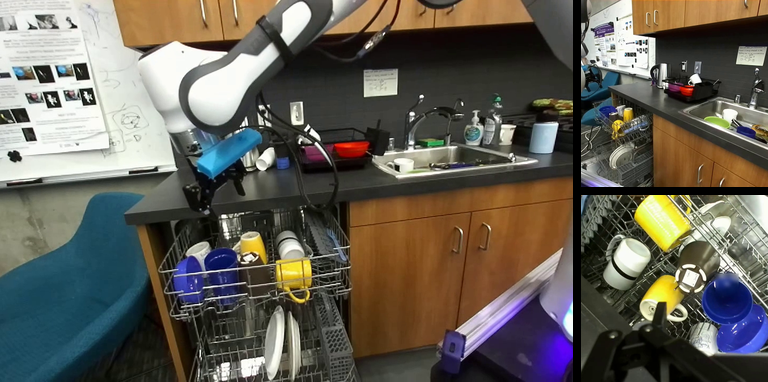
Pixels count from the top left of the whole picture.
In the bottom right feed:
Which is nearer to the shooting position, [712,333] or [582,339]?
[582,339]

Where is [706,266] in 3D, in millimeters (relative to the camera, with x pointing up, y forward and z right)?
(44, 376, 63)

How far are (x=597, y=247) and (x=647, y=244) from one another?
6.94 inches

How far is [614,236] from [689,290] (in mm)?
297

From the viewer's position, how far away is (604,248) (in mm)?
577

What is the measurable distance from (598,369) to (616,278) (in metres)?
0.42

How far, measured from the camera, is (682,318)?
0.46 meters

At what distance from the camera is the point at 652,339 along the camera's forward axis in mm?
105

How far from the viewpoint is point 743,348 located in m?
0.39

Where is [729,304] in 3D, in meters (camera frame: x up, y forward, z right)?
(-0.036, 0.424, 0.123)

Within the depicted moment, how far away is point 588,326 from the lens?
0.32 metres

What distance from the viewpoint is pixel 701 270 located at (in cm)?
36.0

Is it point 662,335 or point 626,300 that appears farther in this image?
point 626,300

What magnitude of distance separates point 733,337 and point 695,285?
16.7cm

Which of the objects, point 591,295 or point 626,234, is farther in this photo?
point 626,234

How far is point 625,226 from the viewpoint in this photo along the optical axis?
1.742ft

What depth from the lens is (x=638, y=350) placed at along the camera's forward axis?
0.368 ft
